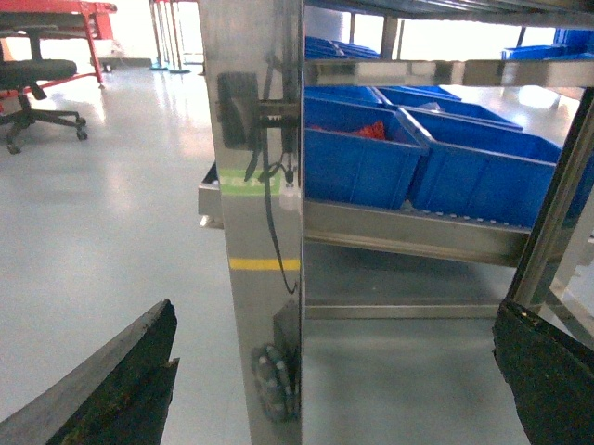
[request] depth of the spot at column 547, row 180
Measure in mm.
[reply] 868 millimetres
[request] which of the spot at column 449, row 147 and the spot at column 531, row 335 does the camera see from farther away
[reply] the spot at column 449, row 147
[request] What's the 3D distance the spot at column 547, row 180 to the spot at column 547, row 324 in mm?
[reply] 948 millimetres
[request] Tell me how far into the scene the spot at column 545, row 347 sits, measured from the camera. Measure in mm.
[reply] 81 millimetres
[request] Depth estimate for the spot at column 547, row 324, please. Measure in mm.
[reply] 84 millimetres
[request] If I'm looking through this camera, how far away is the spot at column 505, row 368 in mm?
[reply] 96 millimetres
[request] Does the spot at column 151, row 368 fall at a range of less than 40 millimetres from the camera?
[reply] no
